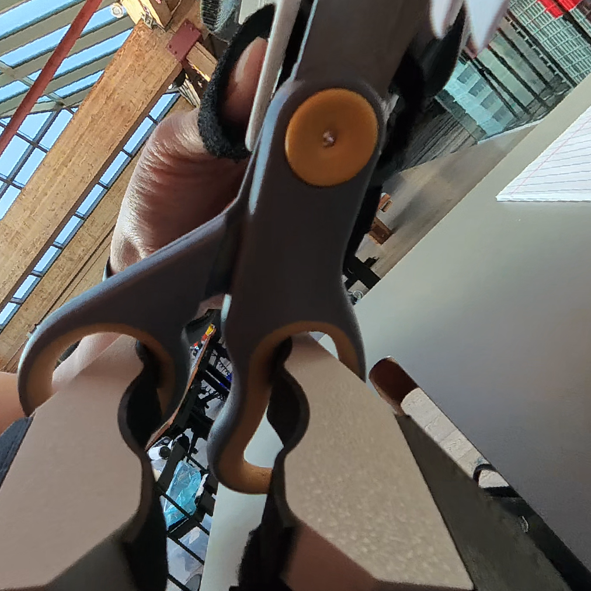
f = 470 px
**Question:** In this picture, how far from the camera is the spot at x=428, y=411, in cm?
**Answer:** 25.1

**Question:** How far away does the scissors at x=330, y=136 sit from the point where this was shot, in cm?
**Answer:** 9.9

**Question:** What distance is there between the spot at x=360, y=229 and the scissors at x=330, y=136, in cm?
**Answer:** 10.0

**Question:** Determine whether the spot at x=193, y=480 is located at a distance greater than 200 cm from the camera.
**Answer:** yes

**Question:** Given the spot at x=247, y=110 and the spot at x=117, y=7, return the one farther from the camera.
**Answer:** spot at x=117, y=7

